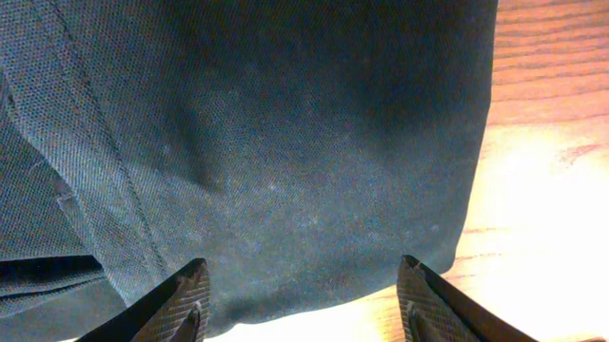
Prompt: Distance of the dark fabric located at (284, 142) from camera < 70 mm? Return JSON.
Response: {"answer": false}

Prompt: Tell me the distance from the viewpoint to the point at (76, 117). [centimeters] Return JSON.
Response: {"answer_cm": 11.2}

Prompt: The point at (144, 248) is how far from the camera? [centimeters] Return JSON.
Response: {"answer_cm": 14.2}

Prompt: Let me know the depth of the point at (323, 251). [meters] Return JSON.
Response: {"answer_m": 0.164}

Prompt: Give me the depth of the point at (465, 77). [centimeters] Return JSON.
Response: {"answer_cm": 13.3}

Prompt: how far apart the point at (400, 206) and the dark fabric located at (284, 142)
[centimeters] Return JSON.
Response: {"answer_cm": 7.0}

